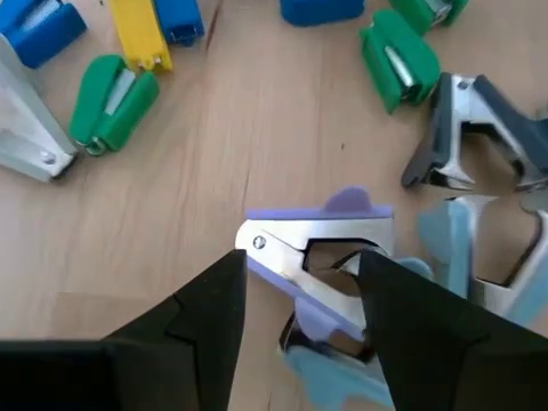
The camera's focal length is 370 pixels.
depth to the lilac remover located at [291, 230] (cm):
13
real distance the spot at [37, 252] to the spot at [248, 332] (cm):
9
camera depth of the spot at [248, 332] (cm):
13
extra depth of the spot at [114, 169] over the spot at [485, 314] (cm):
8
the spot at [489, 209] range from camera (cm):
15
